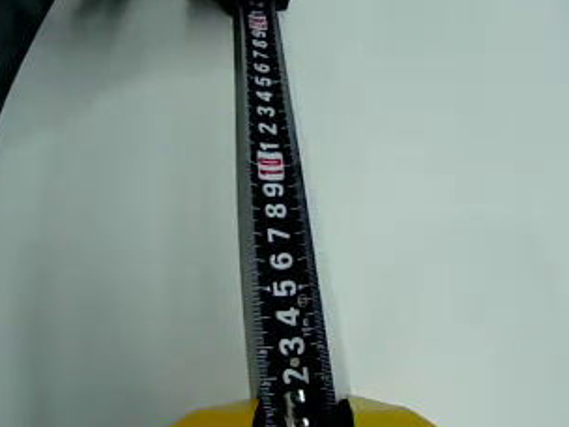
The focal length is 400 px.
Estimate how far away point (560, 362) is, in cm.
12.6
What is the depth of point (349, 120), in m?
0.179
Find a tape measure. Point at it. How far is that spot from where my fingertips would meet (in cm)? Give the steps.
Where the fingertips would meet: at (302, 395), depth ≈ 12.5 cm
Tape measure: at (285, 317), depth ≈ 12.5 cm
Ahead = object depth - fingertip depth = 12.5 - 12.5 = 0.0 cm
Right of the fingertips ≈ -0.6 cm
Down from the fingertips ≈ -2.8 cm
Distance = sqrt(ahead^2 + right^2 + down^2) = sqrt(0.0^2 + (-0.6)^2 + (-2.8)^2) = 2.9 cm
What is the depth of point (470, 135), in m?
0.174
